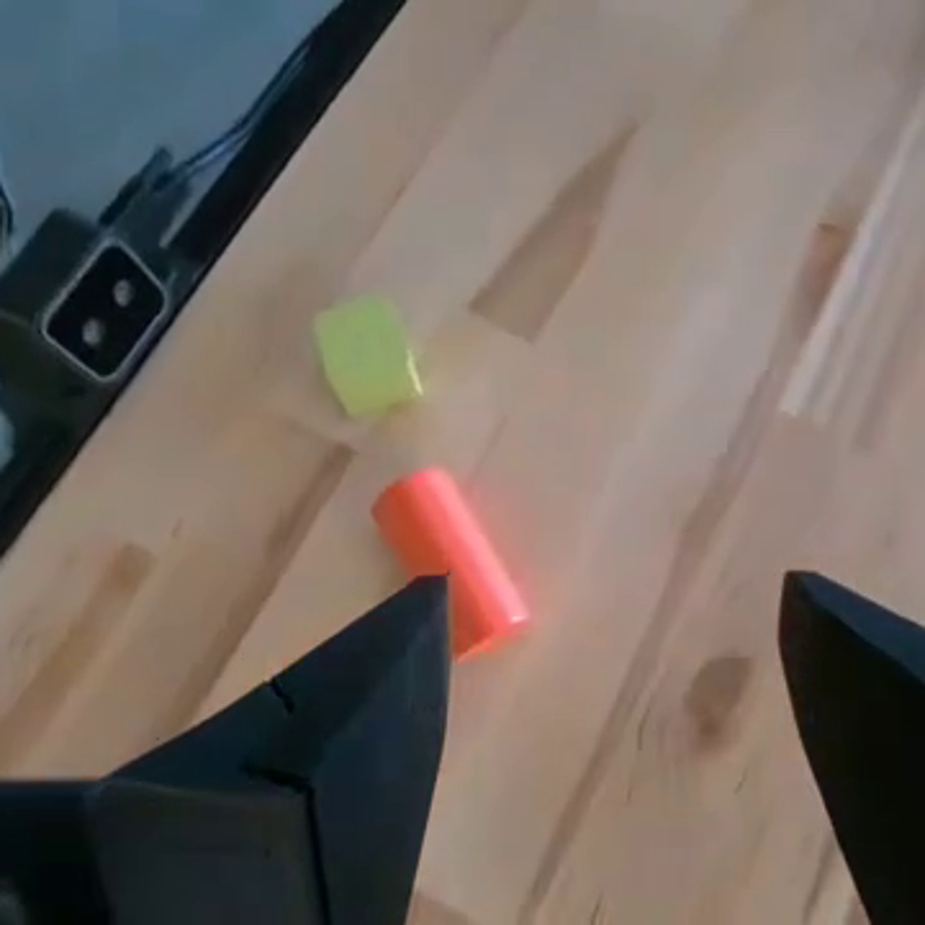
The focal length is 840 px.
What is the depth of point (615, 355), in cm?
32.9
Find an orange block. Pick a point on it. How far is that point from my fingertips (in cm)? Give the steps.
Where the fingertips would meet: pixel (626, 608), depth ~ 10.9 cm
Orange block: pixel (440, 543), depth ~ 28.7 cm
Forward = object depth - fingertip depth = 28.7 - 10.9 = 17.8 cm
Right of the fingertips ~ -4.7 cm
Down from the fingertips ~ 0.8 cm
Distance = sqrt(forward**2 + right**2 + down**2) = sqrt(17.8**2 + (-4.7)**2 + 0.8**2) = 18.4 cm
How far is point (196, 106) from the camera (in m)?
0.361
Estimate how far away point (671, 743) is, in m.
0.283
